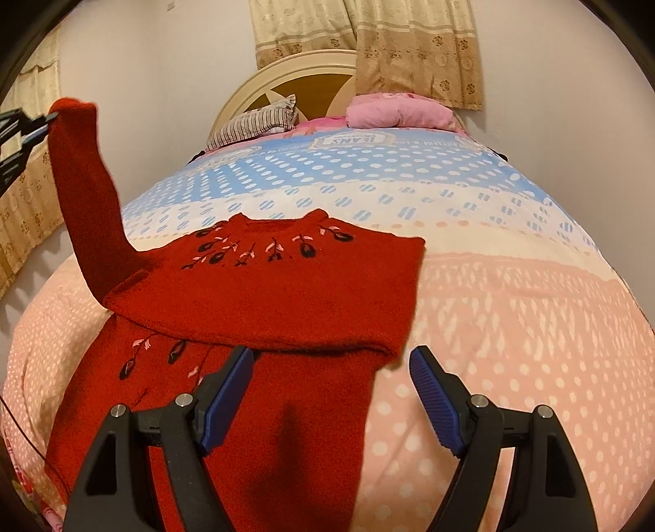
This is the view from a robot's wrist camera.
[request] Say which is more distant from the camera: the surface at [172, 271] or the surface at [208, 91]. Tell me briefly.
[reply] It would be the surface at [208, 91].
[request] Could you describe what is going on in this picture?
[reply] A robot's grippers are working with a red knit garment with dark leaf-like decorations, which is partly folded on a bed with a pastel patterned cover.
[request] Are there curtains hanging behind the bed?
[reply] Yes, patterned curtains hang behind the headboard.
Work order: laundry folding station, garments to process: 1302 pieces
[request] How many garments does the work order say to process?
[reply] 1302 pieces
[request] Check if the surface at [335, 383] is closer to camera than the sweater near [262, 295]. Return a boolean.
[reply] True
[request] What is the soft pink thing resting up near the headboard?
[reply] It is a pillow.
